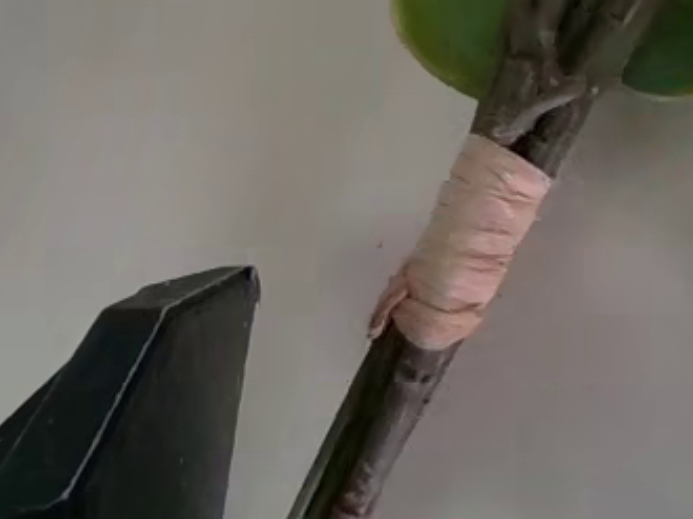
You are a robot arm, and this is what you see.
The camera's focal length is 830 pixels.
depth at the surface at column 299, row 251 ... 4.8 inches
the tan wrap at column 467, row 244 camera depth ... 3.8 inches
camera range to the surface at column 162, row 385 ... 2.9 inches
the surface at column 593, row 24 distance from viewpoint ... 3.6 inches
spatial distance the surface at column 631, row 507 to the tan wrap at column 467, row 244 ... 1.6 inches
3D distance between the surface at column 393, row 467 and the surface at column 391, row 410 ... 0.5 inches
